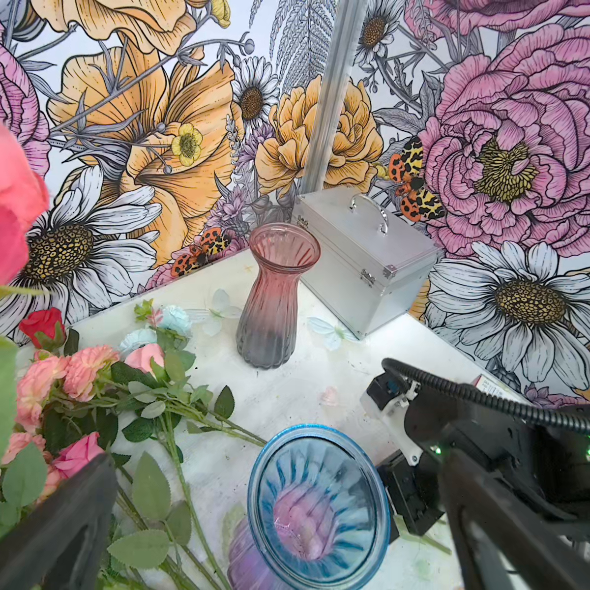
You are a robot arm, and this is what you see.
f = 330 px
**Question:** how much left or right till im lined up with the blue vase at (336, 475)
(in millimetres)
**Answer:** Right by 44 millimetres

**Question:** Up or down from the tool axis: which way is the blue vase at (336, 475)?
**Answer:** Down

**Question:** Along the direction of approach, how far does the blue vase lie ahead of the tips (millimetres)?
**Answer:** 113 millimetres

